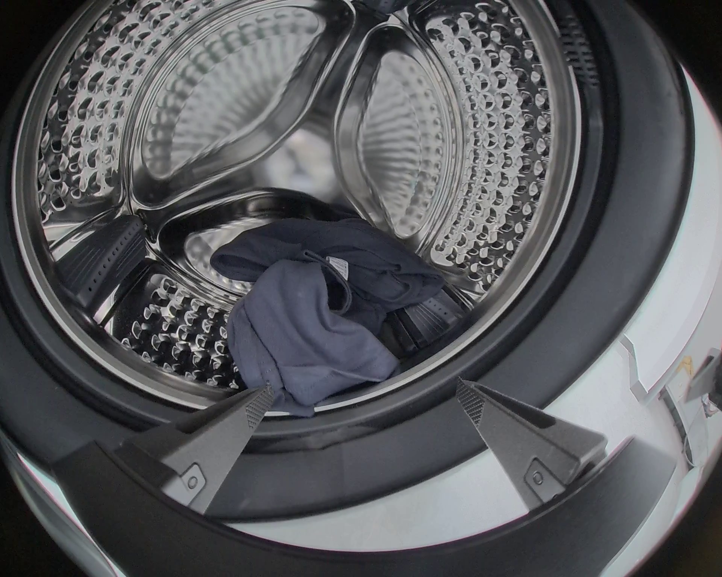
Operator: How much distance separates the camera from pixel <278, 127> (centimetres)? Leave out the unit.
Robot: 16.2
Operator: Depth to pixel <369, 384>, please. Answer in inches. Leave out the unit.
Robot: 5.8
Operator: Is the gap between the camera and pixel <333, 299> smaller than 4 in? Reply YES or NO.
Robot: NO
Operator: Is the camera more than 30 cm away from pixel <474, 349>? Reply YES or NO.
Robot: NO
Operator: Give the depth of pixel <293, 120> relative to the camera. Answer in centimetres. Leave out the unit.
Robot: 16.2
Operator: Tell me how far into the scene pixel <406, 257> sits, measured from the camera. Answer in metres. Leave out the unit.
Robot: 0.219
